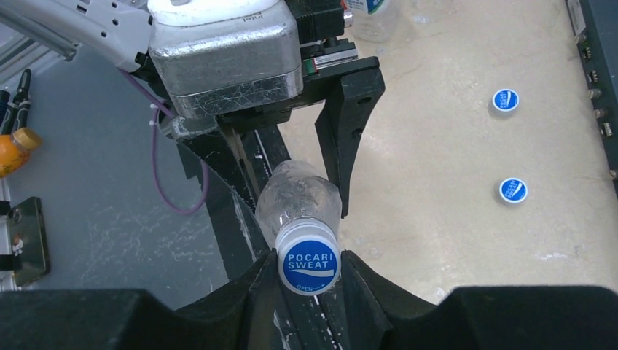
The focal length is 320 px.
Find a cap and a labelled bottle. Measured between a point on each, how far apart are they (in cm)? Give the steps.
Cap: pixel (307, 251), depth: about 14.1 cm
Labelled bottle: pixel (299, 202), depth: about 17.7 cm
Difference across the image: about 2.0 cm
Depth difference = 17.7 - 14.1 = 3.6 cm
Total distance = sqrt(difference across the image^2 + depth difference^2) = sqrt(2.0^2 + 3.6^2) = 4.1 cm
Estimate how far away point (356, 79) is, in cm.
15.2
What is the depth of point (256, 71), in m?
0.09
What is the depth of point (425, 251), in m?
0.39
